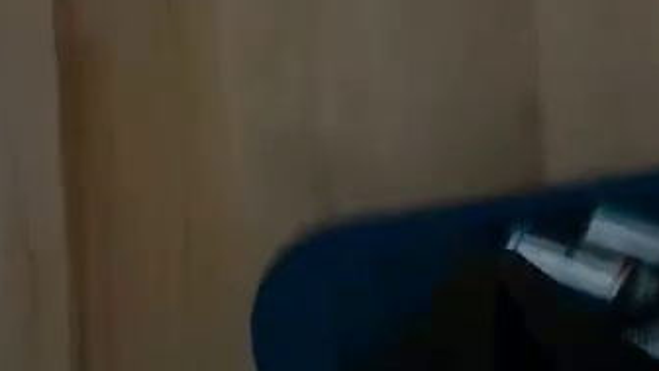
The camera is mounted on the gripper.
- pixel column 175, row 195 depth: 18.2 cm
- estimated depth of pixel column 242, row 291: 18.1 cm
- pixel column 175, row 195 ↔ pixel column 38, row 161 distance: 3.7 cm
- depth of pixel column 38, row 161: 18.4 cm
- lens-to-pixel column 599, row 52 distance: 17.6 cm
